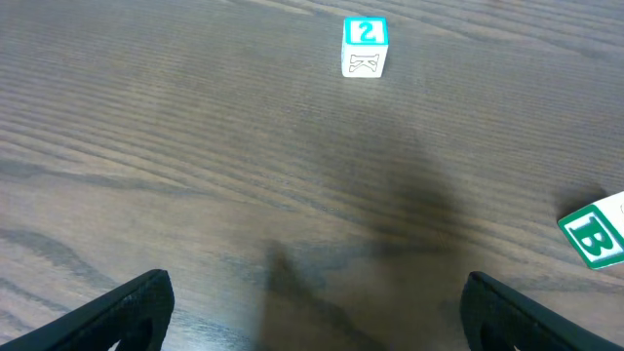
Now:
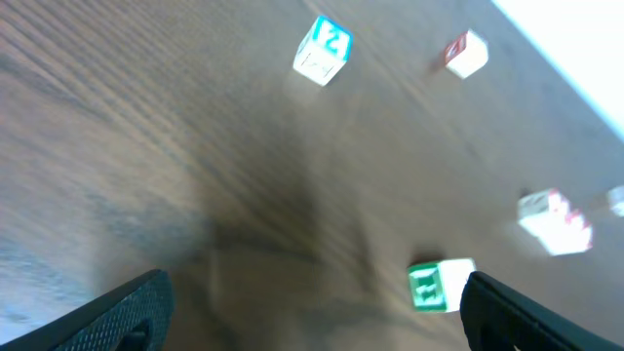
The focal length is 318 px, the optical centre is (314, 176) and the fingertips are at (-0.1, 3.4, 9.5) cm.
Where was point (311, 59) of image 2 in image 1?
[356, 59]
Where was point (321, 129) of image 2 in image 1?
[394, 117]
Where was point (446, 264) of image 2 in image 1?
[602, 203]
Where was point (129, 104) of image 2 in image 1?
[225, 175]
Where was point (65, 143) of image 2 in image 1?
[194, 226]
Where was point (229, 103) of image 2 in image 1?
[300, 136]
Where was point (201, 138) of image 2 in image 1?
[287, 177]
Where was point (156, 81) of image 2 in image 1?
[237, 147]
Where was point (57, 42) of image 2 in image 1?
[164, 153]
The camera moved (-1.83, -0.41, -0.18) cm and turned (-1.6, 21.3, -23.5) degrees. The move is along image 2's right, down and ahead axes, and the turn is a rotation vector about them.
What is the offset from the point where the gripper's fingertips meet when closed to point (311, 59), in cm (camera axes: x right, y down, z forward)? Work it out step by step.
Match in image 1: (356, 59)
Lens distortion: small
Corrected for the turn = (356, 59) rotated by (1.6, -21.3, 23.5) degrees = (285, 52)
Disparity in x = 285 - 311 = -26 px
Pixels from centre = 285 - 314 = -29 px
Depth = (focal length * move right - pixels from centre * move ahead) / disparity = (318 * (-1.83) - (-29) * (-0.18)) / (-26) = (-581.94 - 5.22) / (-26) = -587.16 / (-26) = 22.6 cm
Right of the camera = (x - centre x) * depth / focal length = (311 - 314) * 22.6 / 318 = -0.2 cm
Down from the camera = (y - centre y) * depth / focal length = (59 - 176) * 22.6 / 318 = -8.3 cm
Offset = (right, down, depth) - fingertips = (-0.2, -8.3, 22.6) - (-0.1, 3.4, 9.5) = (-0.1, -11.7, 13.1) cm
If I closed now, would that point be between the fingertips? no
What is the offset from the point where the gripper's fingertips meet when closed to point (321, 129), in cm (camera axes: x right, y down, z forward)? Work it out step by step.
Match in image 1: (394, 117)
Lens distortion: small
Corrected for the turn = (394, 117) rotated by (1.6, -21.3, 23.5) degrees = (295, 122)
Disparity in x = 295 - 321 = -26 px
Pixels from centre = 295 - 314 = -19 px
Depth = (focal length * move right - pixels from centre * move ahead) / disparity = (318 * (-1.83) - (-19) * (-0.18)) / (-26) = (-581.94 - 3.42) / (-26) = -585.36 / (-26) = 22.5 cm
Right of the camera = (x - centre x) * depth / focal length = (321 - 314) * 22.5 / 318 = 0.5 cm
Down from the camera = (y - centre y) * depth / focal length = (129 - 176) * 22.5 / 318 = -3.3 cm
Offset = (right, down, depth) - fingertips = (0.5, -3.3, 22.5) - (-0.1, 3.4, 9.5) = (0.6, -6.7, 13.0) cm
If I closed now, would that point be between the fingertips? no
